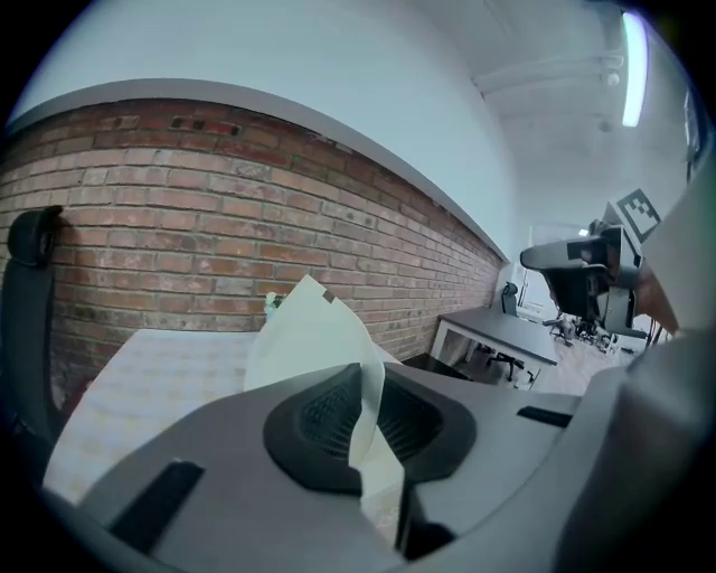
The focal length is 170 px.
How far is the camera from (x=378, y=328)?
0.823m

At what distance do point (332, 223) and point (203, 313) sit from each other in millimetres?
515

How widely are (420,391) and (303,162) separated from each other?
2.078 feet

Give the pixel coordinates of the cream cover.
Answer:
(308, 336)

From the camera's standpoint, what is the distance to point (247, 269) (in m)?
0.454

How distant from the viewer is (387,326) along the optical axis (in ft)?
2.818

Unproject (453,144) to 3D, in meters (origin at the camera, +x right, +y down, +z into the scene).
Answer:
(0.488, -0.730, 0.665)

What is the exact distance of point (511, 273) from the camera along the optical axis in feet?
6.542

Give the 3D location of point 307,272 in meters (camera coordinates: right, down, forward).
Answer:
(-0.181, -0.041, 0.563)

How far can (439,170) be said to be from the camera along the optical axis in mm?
633

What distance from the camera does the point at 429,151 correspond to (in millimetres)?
574

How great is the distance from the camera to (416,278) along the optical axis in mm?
912

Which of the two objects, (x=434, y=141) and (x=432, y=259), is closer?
(x=434, y=141)

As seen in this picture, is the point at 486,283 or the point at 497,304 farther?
the point at 497,304

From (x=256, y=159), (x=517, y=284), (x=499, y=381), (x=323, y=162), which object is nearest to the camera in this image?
(x=256, y=159)

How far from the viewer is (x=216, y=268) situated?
400 mm

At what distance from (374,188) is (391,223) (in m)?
0.168

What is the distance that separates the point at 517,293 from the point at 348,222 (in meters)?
2.887
